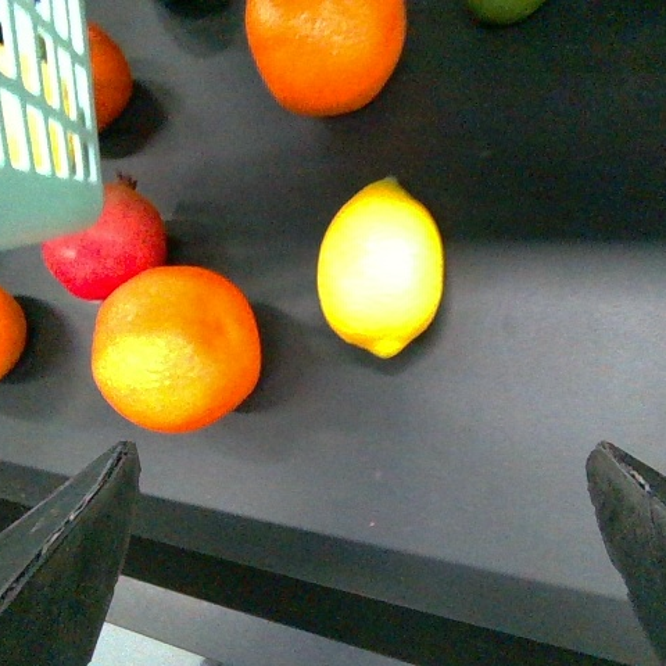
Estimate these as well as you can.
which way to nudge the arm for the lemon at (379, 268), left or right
right
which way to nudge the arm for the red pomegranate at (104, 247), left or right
left
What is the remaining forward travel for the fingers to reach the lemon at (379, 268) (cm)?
roughly 17.6 cm
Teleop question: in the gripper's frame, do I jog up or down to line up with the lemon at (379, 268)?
down
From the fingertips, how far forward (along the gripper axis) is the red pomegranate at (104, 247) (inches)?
roughly 9.3 in
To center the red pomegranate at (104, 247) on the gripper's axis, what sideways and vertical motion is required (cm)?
13.4 cm left; 4.8 cm down
